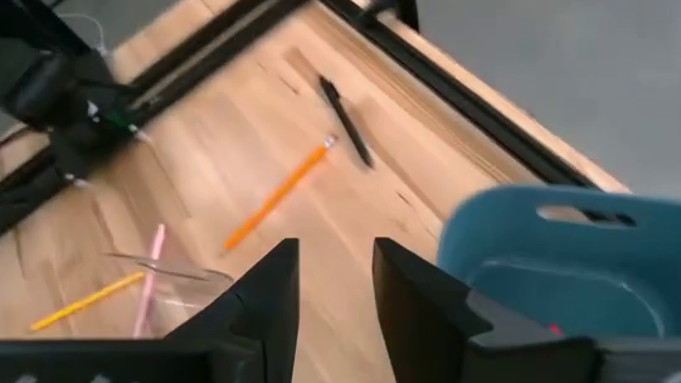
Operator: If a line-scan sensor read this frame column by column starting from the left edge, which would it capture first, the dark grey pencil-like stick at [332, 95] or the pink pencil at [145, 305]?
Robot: The pink pencil.
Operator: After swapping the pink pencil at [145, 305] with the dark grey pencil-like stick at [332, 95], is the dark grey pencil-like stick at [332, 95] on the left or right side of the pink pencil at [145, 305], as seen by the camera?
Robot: Left.
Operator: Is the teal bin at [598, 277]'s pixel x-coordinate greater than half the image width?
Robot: Yes.
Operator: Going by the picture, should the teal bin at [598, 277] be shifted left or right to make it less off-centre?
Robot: Left.
